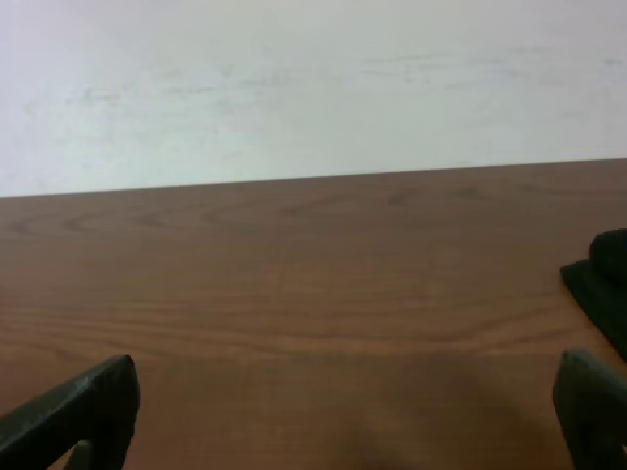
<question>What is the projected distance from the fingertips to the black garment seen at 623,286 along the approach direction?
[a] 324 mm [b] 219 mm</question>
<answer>[b]</answer>
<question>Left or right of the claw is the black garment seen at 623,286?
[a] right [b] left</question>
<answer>[a]</answer>
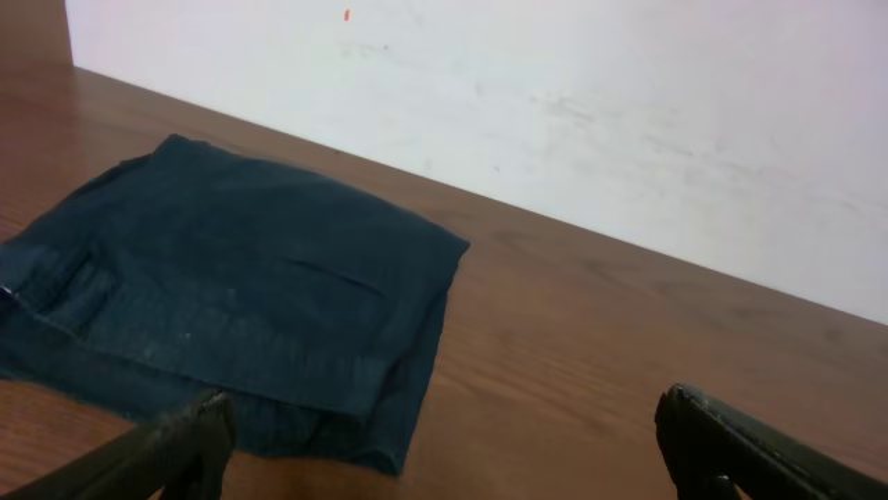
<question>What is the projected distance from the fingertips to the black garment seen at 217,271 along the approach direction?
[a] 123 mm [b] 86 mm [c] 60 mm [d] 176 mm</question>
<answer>[d]</answer>
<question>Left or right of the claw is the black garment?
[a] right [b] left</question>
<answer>[b]</answer>
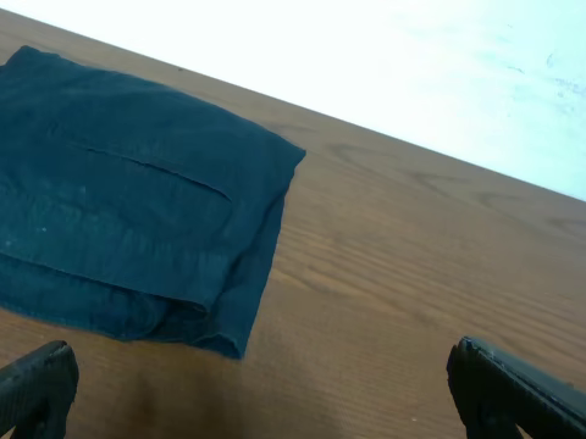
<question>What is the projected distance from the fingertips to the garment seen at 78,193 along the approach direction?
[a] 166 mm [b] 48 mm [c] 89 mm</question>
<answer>[a]</answer>
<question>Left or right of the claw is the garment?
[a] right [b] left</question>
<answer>[b]</answer>
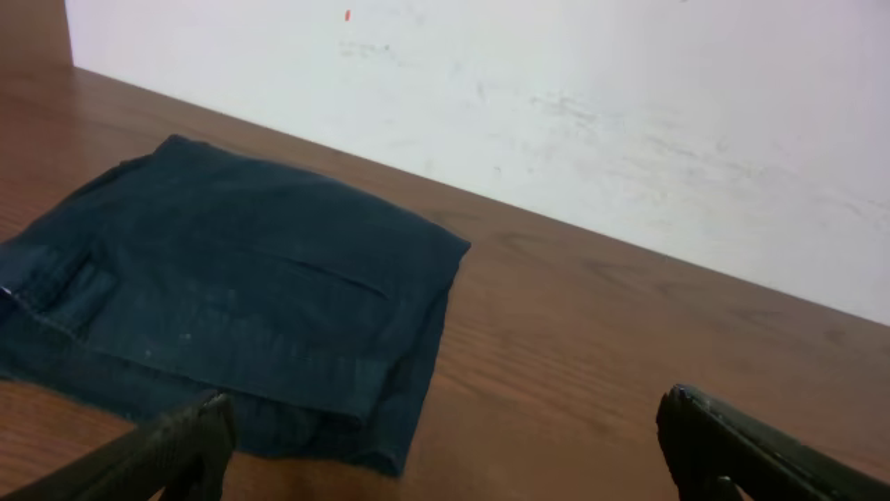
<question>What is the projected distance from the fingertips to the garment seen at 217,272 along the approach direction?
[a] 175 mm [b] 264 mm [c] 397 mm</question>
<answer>[a]</answer>
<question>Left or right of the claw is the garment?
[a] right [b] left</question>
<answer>[b]</answer>
